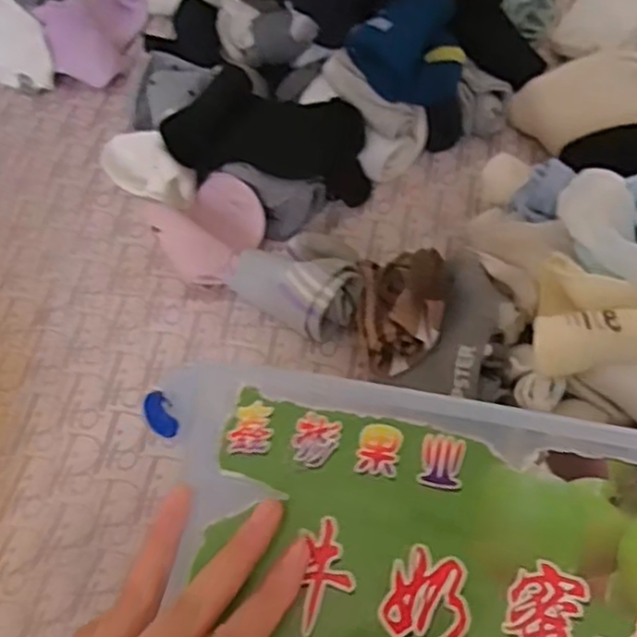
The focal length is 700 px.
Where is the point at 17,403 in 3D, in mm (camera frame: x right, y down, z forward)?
(-228, 65, 529)

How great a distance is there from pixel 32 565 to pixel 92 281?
234mm

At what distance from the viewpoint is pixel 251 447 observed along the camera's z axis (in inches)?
11.67

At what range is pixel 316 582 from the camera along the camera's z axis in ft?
0.890

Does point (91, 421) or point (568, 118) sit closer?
point (91, 421)

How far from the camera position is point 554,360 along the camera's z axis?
1.446ft

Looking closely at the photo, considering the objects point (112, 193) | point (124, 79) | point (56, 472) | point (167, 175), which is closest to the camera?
point (56, 472)

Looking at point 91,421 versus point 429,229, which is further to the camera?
point 429,229

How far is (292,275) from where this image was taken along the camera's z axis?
53.0 cm

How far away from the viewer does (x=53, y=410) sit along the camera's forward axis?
526 mm

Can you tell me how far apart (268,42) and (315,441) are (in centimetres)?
45.0

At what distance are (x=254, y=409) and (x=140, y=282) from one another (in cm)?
31.2

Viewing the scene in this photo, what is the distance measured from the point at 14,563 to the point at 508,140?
0.530 m

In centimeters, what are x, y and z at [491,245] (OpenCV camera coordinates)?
(12.3, -5.1, 50.7)

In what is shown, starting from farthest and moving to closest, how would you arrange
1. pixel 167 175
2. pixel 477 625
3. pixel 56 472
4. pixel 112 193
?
pixel 112 193 > pixel 167 175 > pixel 56 472 > pixel 477 625

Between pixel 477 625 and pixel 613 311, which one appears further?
pixel 613 311

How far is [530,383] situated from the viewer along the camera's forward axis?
450 millimetres

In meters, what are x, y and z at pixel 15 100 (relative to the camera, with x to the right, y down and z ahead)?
(-0.295, -0.209, 0.714)

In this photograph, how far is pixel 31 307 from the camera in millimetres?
576

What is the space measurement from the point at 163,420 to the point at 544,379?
9.55 inches

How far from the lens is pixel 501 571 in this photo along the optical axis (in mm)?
265

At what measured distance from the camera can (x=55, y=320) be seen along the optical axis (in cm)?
56.6

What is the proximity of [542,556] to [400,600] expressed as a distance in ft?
0.191
